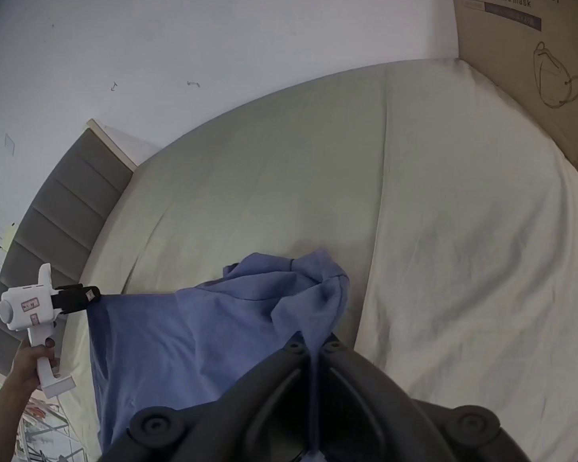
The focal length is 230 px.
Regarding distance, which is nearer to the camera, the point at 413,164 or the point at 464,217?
the point at 464,217

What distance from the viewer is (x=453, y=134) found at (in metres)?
0.285

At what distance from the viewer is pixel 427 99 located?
1.187 feet

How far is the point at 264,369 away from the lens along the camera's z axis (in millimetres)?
75

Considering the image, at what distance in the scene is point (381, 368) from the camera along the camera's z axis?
0.172m

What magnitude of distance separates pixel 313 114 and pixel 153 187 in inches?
21.54

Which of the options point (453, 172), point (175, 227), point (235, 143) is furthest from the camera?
point (235, 143)

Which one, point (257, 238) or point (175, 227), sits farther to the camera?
point (175, 227)

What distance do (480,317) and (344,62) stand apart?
0.768m

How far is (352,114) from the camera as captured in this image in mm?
416

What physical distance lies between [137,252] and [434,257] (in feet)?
1.927

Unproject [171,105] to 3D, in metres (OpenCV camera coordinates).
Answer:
(-0.484, -0.506, 0.755)

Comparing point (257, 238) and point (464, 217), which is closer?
point (464, 217)

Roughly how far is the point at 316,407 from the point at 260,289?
14.6 centimetres

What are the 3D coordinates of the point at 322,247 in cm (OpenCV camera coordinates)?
(4.0, 2.0, 27.3)

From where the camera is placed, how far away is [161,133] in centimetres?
86.8

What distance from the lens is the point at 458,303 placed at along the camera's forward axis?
17.1 centimetres

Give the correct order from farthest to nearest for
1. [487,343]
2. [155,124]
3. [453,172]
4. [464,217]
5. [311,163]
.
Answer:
[155,124]
[311,163]
[453,172]
[464,217]
[487,343]

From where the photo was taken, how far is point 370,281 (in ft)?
0.738

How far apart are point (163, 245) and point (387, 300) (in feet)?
1.415

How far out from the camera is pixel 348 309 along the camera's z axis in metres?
0.218

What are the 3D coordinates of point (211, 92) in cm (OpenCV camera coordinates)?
(-29.6, -51.2, 71.7)

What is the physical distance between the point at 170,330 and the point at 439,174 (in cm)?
44.0
